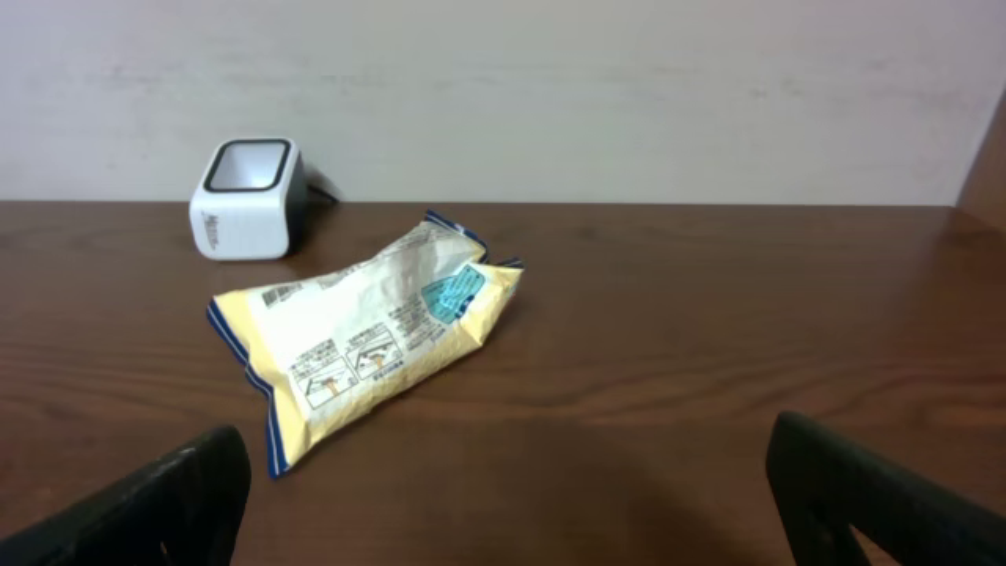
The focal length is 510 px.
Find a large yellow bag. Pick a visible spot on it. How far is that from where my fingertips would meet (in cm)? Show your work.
Where the fingertips would meet: at (497, 468), depth ≈ 9.5 cm
Large yellow bag: at (337, 337), depth ≈ 31.7 cm
Forward = object depth - fingertip depth = 31.7 - 9.5 = 22.2 cm
Right of the fingertips ≈ -10.0 cm
Down from the fingertips ≈ 0.0 cm
Distance = √(forward² + right² + down²) = √(22.2² + (-10.0)² + 0.0²) = 24.3 cm
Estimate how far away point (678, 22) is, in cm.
50.2
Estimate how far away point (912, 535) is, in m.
0.064
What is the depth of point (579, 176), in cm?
58.7
